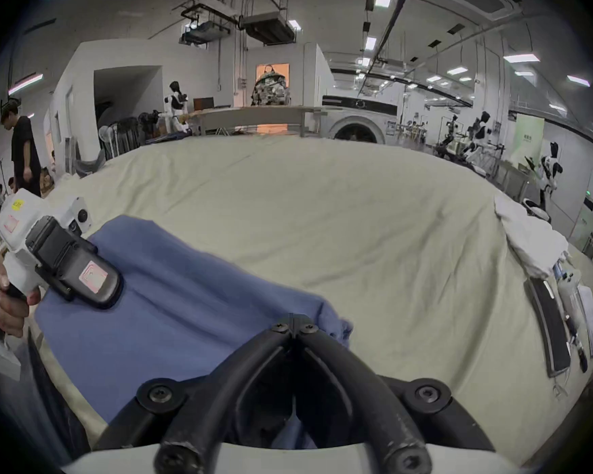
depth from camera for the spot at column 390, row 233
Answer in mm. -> 239
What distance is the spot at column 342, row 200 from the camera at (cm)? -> 30.5
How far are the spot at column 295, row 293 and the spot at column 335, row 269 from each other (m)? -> 0.047
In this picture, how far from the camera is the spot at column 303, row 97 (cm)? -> 505.0
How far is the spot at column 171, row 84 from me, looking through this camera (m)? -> 2.415
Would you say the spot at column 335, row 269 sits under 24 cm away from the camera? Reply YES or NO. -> YES
